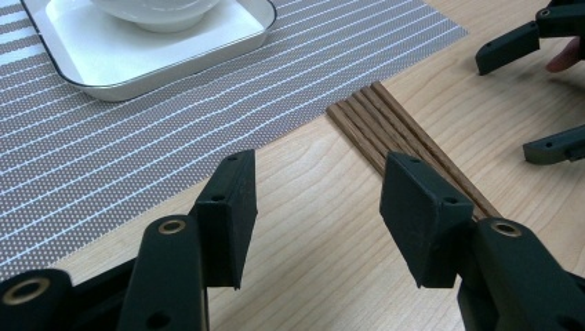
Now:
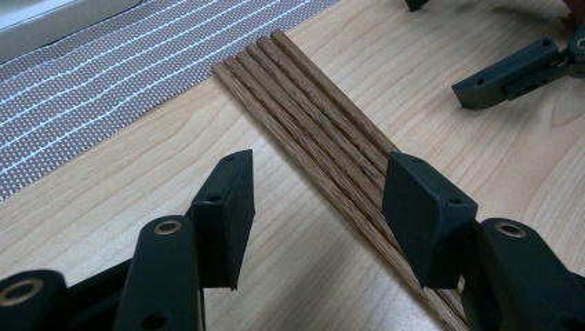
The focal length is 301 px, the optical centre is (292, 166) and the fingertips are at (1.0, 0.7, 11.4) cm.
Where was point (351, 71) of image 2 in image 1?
[434, 121]
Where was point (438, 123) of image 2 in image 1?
[506, 172]
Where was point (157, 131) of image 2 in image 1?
[287, 154]
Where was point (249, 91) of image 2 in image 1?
[359, 130]
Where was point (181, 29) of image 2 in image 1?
[297, 71]
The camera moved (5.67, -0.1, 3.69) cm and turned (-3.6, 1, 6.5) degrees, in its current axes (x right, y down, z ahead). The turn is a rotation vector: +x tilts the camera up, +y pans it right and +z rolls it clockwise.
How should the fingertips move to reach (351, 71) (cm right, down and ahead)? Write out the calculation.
Match in image 1: (434, 121)
Lens distortion: small
Without the rotation = (434, 121) rotated by (3.6, -1, -6.5) degrees = (422, 86)
Disparity in x = 422 - 351 = 71 px
Pixels from centre = 422 - 292 = 130 px
Depth = (focal length * move right - pixels from centre * move ahead) / disparity = (301 * 5.67 - 130 * 3.69) / 71 = (1706.67 - 479.7) / 71 = 1226.97 / 71 = 17.3 cm
Right of the camera = (x - centre x) * depth / focal length = (351 - 292) * 17.3 / 301 = 3.4 cm
Down from the camera = (y - centre y) * depth / focal length = (71 - 166) * 17.3 / 301 = -5.5 cm
From the fingertips = (right, down, depth) - fingertips = (3.4, -5.5, 17.3) - (1.0, 0.7, 11.4) = (2.4, -6.2, 5.9) cm
Is that point where the fingertips would close? no
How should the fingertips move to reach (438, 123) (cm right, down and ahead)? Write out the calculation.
Match in image 1: (506, 172)
Lens distortion: small
Without the rotation = (506, 172) rotated by (3.6, -1, -6.5) degrees = (497, 129)
Disparity in x = 497 - 438 = 59 px
Pixels from centre = 497 - 292 = 205 px
Depth = (focal length * move right - pixels from centre * move ahead) / disparity = (301 * 5.67 - 205 * 3.69) / 59 = (1706.67 - 756.45) / 59 = 950.22 / 59 = 16.1 cm
Right of the camera = (x - centre x) * depth / focal length = (438 - 292) * 16.1 / 301 = 7.8 cm
Down from the camera = (y - centre y) * depth / focal length = (123 - 166) * 16.1 / 301 = -2.3 cm
From the fingertips = (right, down, depth) - fingertips = (7.8, -2.3, 16.1) - (1.0, 0.7, 11.4) = (6.8, -3.0, 4.7) cm
Is that point where the fingertips would close? no
